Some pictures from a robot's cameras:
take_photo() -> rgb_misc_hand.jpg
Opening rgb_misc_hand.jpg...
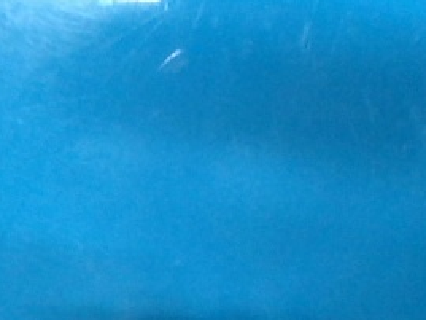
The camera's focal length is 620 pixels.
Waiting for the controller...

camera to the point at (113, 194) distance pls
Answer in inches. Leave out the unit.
7.2

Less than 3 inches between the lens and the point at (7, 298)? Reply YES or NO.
NO

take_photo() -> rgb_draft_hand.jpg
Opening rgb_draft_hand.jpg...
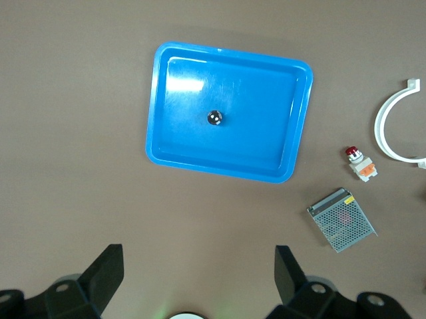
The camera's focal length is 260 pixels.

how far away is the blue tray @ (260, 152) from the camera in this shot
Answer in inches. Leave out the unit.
23.4

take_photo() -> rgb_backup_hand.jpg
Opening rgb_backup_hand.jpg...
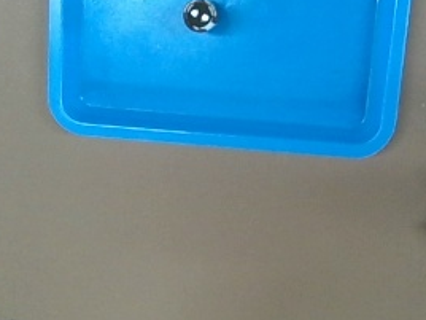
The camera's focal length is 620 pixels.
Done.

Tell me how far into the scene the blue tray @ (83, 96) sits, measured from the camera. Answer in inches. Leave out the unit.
24.3

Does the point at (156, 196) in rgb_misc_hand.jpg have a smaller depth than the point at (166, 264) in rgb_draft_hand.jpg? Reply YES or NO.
YES

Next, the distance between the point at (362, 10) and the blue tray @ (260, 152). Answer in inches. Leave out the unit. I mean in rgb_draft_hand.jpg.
14.2

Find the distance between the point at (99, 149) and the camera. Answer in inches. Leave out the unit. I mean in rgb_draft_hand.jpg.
24.0

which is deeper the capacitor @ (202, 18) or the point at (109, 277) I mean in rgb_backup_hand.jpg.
point at (109, 277)

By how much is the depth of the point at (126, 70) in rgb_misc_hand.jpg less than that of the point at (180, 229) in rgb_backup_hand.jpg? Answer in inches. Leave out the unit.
18.6

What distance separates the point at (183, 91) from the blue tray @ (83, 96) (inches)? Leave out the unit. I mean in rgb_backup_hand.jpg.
3.9

